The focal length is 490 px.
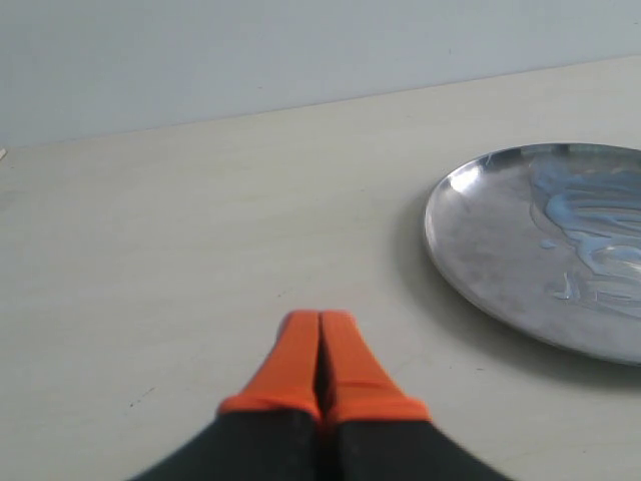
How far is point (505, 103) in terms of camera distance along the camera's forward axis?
59.8 centimetres

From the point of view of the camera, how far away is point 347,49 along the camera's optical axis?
0.627 metres

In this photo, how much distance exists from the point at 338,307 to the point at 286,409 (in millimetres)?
289

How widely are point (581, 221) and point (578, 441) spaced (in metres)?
0.195

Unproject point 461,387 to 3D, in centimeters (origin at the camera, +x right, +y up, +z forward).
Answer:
(8.5, -10.2, 29.8)

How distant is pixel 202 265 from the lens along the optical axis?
0.418 m

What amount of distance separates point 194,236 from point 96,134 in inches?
11.96

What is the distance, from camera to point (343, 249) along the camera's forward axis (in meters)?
0.414

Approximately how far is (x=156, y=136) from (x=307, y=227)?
0.301m

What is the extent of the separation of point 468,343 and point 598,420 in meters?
0.081

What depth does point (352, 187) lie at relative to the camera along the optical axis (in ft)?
1.603

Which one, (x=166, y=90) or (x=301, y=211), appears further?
(x=166, y=90)

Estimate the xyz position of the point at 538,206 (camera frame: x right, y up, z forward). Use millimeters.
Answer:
(188, 9, 425)

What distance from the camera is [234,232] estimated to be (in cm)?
45.0

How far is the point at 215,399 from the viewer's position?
1.021 feet

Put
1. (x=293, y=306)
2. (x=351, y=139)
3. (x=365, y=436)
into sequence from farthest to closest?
(x=351, y=139)
(x=293, y=306)
(x=365, y=436)

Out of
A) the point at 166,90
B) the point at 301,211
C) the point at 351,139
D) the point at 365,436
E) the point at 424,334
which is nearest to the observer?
the point at 365,436

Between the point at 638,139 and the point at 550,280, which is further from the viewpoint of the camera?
the point at 638,139

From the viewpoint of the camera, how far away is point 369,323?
346mm

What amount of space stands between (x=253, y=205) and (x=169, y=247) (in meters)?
0.089

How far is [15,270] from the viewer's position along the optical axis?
444 mm

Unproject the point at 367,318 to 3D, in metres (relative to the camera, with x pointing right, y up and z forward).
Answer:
(0.034, -0.071, 0.350)

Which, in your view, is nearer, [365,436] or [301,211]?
[365,436]
